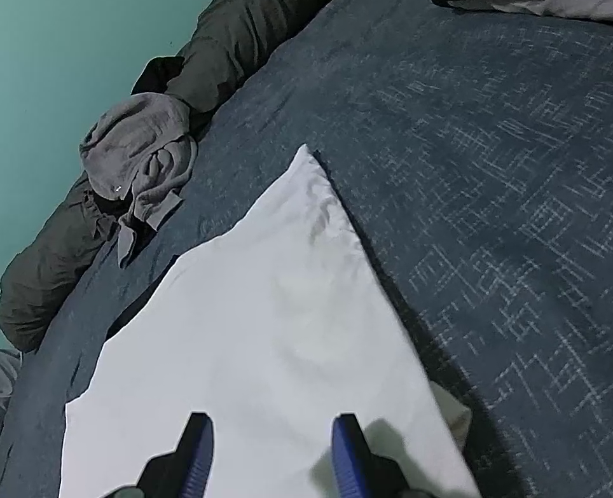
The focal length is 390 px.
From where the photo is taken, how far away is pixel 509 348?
0.120 m

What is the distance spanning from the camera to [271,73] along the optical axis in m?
0.763

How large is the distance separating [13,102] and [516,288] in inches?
57.94

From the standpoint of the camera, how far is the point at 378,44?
0.442 m

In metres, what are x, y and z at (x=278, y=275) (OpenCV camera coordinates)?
(-0.019, 0.018, 0.262)

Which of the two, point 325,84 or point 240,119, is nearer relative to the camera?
point 325,84

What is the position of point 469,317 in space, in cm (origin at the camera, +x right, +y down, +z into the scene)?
(6.5, 2.5, 14.3)

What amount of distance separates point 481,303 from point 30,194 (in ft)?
4.892

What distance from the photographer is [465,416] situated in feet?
0.366

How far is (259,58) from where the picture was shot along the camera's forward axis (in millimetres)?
877

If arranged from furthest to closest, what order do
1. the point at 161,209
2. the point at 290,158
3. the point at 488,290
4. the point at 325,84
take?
the point at 161,209, the point at 325,84, the point at 290,158, the point at 488,290

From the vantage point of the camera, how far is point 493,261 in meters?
0.149

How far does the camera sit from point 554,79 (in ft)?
0.585

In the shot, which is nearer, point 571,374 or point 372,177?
point 571,374

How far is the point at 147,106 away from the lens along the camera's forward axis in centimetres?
87.2

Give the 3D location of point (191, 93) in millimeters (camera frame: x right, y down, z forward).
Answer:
(-275, -401, 894)

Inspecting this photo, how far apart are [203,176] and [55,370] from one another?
1.779ft

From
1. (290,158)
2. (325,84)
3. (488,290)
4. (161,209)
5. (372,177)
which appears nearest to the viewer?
(488,290)

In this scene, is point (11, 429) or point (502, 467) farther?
point (11, 429)

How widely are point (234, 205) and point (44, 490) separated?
19.92 inches

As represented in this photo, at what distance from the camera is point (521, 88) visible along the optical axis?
0.651ft

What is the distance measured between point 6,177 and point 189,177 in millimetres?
939

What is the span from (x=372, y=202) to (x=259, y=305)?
10.0 cm
